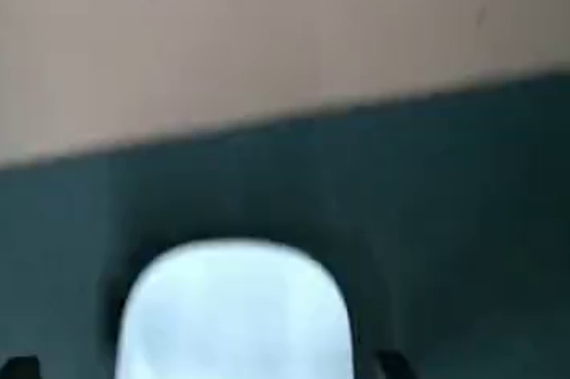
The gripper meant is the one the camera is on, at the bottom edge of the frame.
Lateral offset, tool tip to the mouse near [231, 370]?
5 mm to the right.
Can you tell how far the mouse near [231, 370] is from the camera?
A) 141 mm B) 46 mm C) 26 mm D) 81 mm
A
